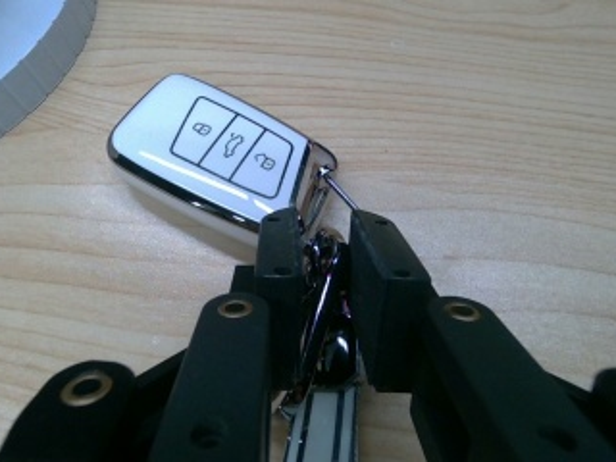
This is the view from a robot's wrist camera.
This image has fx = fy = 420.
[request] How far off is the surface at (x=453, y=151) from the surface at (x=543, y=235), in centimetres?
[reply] 3.7 cm
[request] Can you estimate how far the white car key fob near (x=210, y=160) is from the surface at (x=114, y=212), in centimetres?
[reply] 3.7 cm
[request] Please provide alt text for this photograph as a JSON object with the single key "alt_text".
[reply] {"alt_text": "A black two-fingered gripper holding the metal clasp of a keychain attached to a white car key fob on a light wood-grain surface."}
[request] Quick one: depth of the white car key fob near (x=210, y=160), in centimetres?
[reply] 11.5 cm
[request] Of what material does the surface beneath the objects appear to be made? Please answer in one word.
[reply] Wood
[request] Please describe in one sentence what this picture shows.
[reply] The picture shows a black gripper closed around the shiny metal hardware of a keychain, with a white and chrome car key fob attached to it and resting on a light wood-grain surface.
